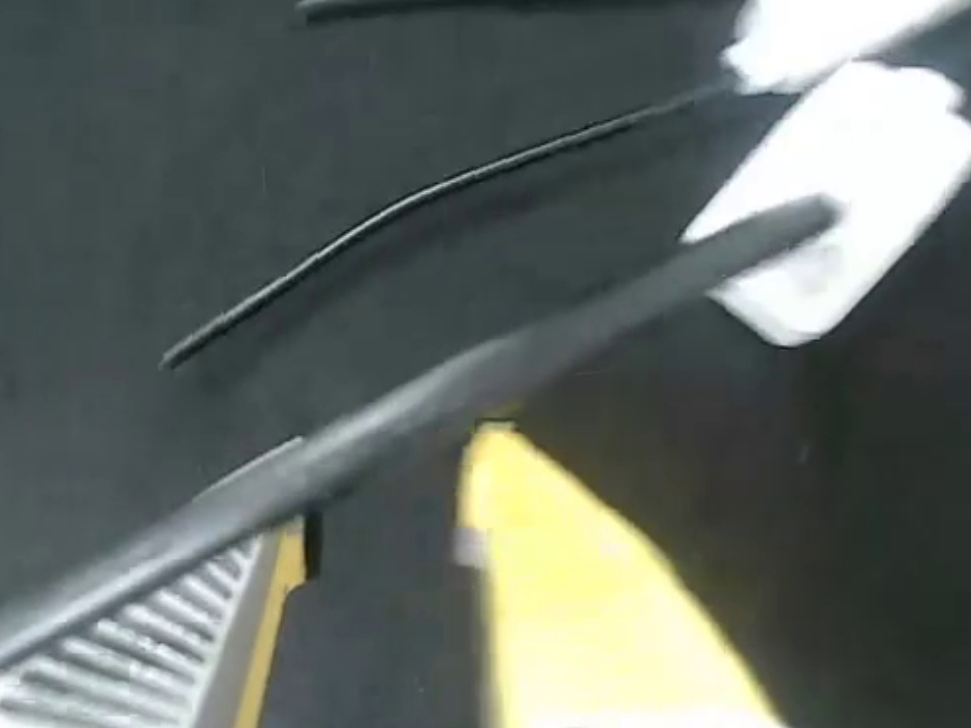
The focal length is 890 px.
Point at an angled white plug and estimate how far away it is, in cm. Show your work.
Pixel: (879, 142)
Edges: (770, 135), (903, 250)
Size in the image = √((903 − 770)² + (250 − 135)²) = 176 px
True size ≈ 3.1 cm
Distance from the camera = focal length × true size / size in the image = 890 × 3.1 / 176 = 15.7 cm
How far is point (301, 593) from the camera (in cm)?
18.1
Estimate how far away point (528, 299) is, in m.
0.183
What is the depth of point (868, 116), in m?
0.161
